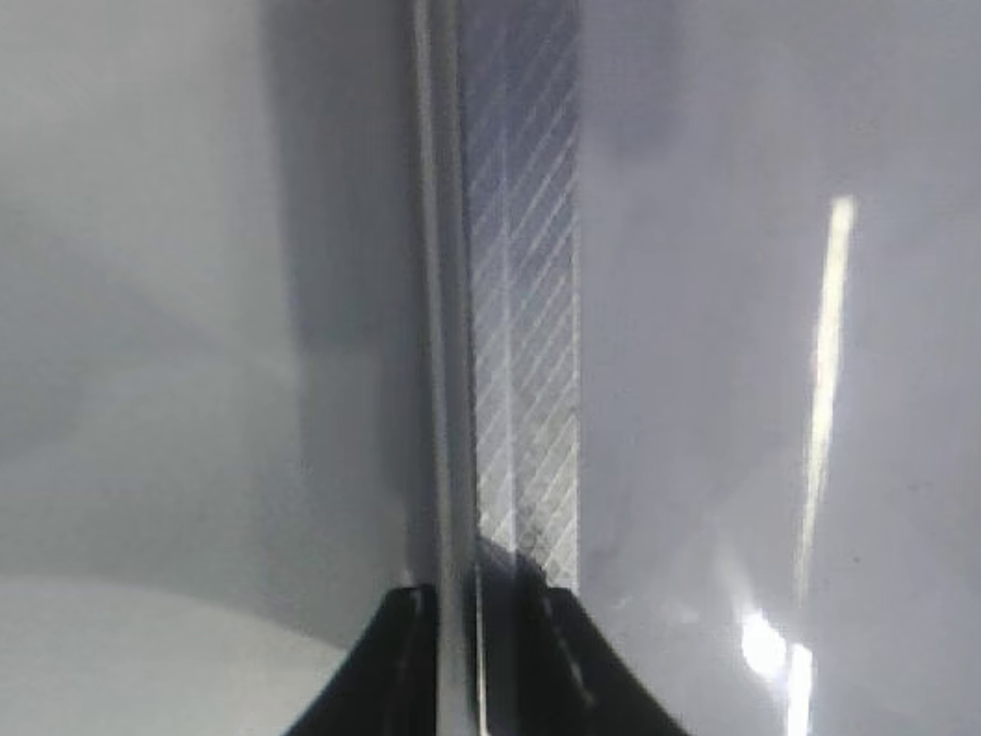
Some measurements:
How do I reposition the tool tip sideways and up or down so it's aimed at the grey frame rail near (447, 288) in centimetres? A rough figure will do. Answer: 0 left / 5 up
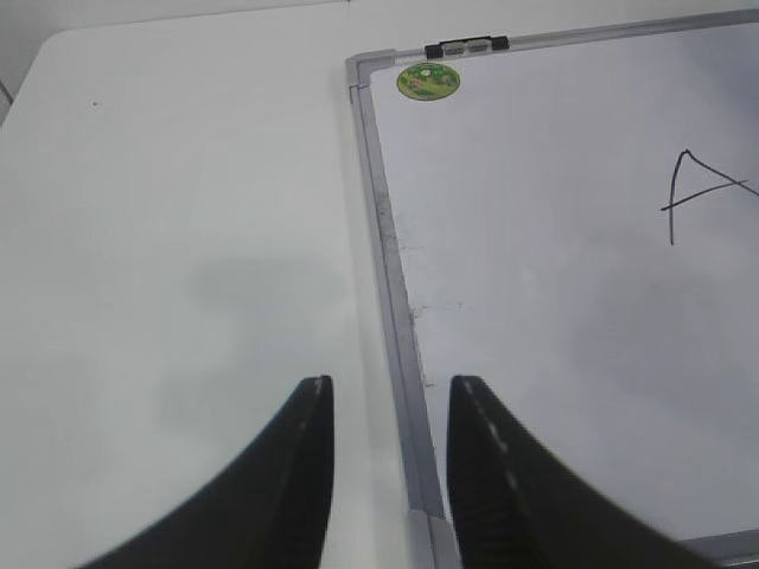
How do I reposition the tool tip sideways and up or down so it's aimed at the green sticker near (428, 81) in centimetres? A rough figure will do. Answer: 4 right / 4 up
